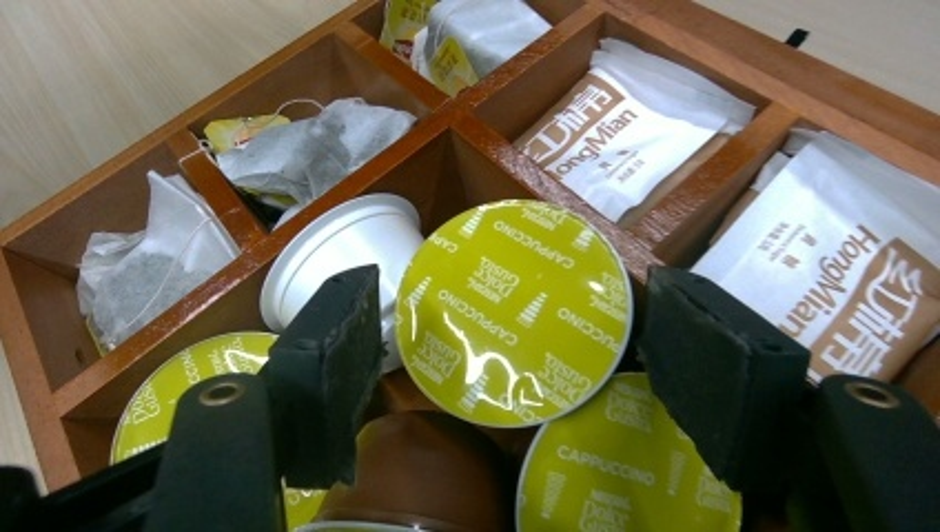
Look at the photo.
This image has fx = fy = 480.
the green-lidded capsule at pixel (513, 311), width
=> 5.1 centimeters
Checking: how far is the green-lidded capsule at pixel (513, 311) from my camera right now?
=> 10.5 centimeters
